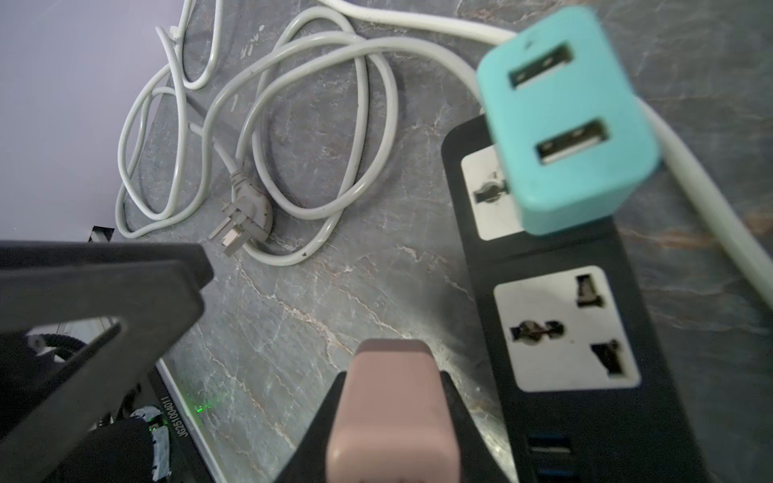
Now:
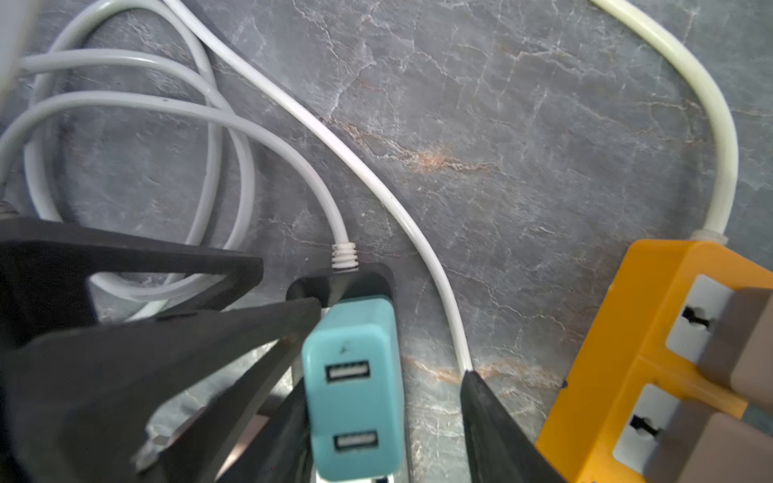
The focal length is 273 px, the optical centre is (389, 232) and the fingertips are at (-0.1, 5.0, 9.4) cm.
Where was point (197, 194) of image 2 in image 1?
[352, 128]
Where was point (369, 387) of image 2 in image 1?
[574, 70]
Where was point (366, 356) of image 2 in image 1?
[562, 39]
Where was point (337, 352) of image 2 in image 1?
[522, 49]
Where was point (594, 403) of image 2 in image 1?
out of view
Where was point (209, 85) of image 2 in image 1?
[352, 35]
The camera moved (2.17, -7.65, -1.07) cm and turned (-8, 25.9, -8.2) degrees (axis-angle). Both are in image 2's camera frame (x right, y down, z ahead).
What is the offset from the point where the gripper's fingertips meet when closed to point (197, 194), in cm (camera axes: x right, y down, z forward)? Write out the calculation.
Same point in image 1: (352, 128)
Lens distortion: small
Without the rotation = (352, 128) rotated by (8, -25.9, 8.2) degrees = (223, 41)
Disparity in y = 41 - 194 = -153 px
Pixels from centre = 41 - 232 = -191 px
Depth = (focal length · move down - pixels from centre · move ahead) / disparity = (273 · (-7.65) - (-191) · (-1.07)) / (-153) = (-2088.45 - 204.37) / (-153) = -2292.82 / (-153) = 15.0 cm
Right of the camera = (x - centre x) · depth / focal length = (197 - 389) · 15.0 / 273 = -10.5 cm
Down from the camera = (y - centre y) · depth / focal length = (194 - 232) · 15.0 / 273 = -2.1 cm
From the fingertips = (right, down, depth) - fingertips = (-10.5, -2.1, 15.0) - (-0.1, 5.0, 9.4) = (-10.4, -7.1, 5.6) cm
Would closing now pinch that exact spot? no
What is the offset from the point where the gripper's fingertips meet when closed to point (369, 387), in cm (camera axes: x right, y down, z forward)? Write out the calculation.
Same point in image 1: (574, 70)
Lens distortion: small
Without the rotation = (574, 70) rotated by (8, -25.9, 8.2) degrees = (456, 69)
Disparity in y = 69 - 387 = -318 px
Pixels from centre = 69 - 232 = -163 px
Depth = (focal length · move down - pixels from centre · move ahead) / disparity = (273 · (-7.65) - (-163) · (-1.07)) / (-318) = (-2088.45 - 174.41) / (-318) = -2262.86 / (-318) = 7.1 cm
Right of the camera ≈ -0.5 cm
Down from the camera ≈ 3.8 cm
From the fingertips = (right, down, depth) - fingertips = (-0.5, 3.8, 7.1) - (-0.1, 5.0, 9.4) = (-0.4, -1.2, -2.3) cm
Would closing now pinch that exact spot? no
